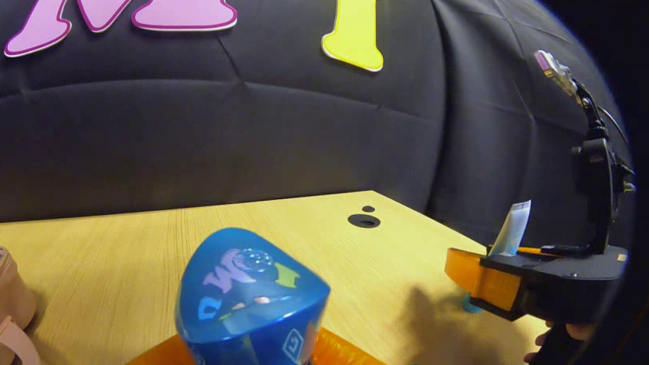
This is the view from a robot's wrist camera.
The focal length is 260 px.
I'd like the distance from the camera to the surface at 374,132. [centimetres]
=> About 49.5 centimeters
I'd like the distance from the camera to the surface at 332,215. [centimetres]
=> About 42.4 centimeters
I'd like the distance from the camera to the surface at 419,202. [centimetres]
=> About 64.4 centimeters
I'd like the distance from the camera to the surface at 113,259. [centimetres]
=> About 20.8 centimeters
